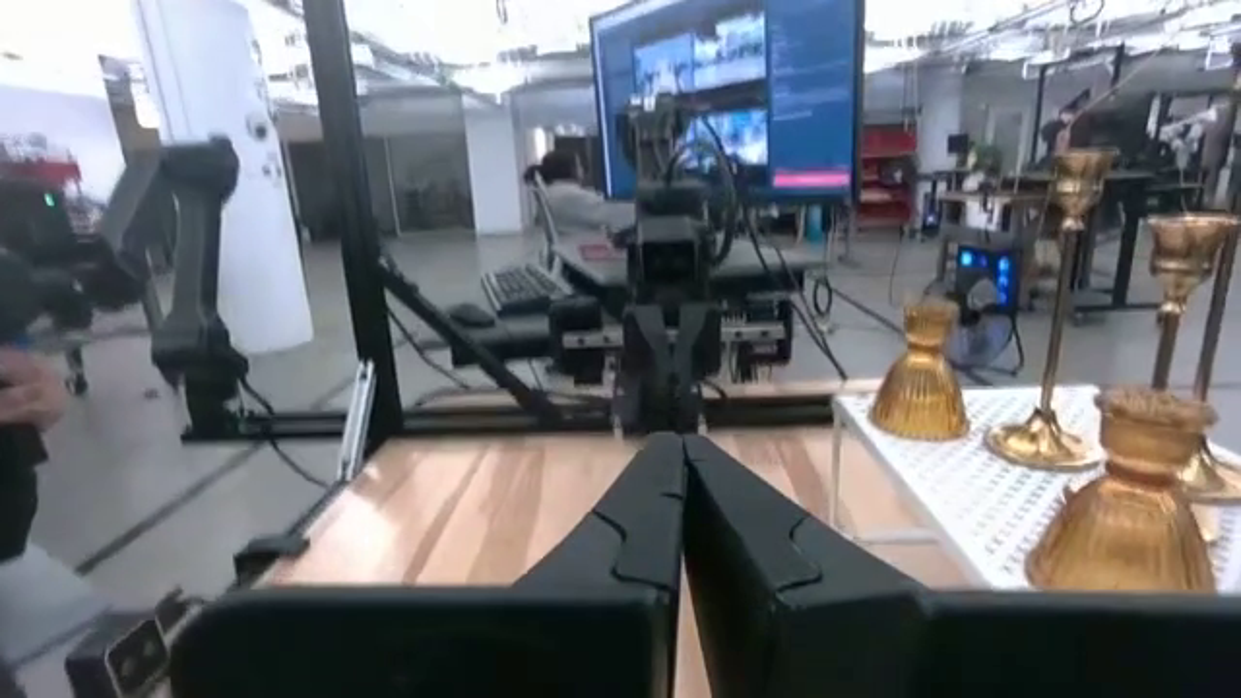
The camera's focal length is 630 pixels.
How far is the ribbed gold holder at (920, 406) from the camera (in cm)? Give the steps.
True span ≈ 9.6 cm
Opposite edges: (919, 303), (919, 439)
Span in pixels = 439 - 303 = 136 px
Distance from the camera = focal length × true span / span in pixels = 630 × 9.6 / 136 = 44.5 cm
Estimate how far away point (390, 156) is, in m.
4.363
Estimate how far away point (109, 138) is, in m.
3.696
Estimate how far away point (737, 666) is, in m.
0.071
